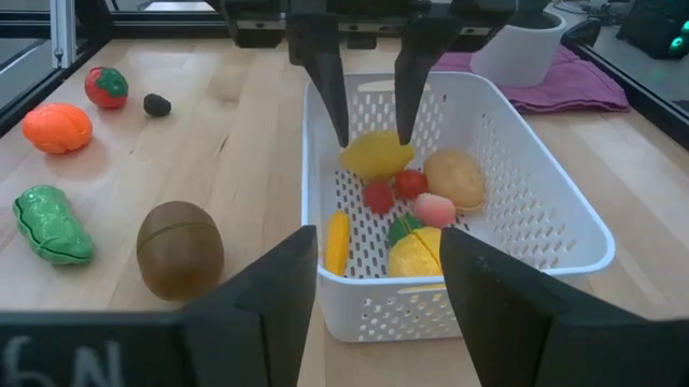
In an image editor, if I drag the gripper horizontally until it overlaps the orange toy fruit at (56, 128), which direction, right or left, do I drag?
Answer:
Left.
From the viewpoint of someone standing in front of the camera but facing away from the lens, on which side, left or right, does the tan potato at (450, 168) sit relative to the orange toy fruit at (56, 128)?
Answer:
Right.
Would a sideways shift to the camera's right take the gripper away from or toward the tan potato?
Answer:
Toward.
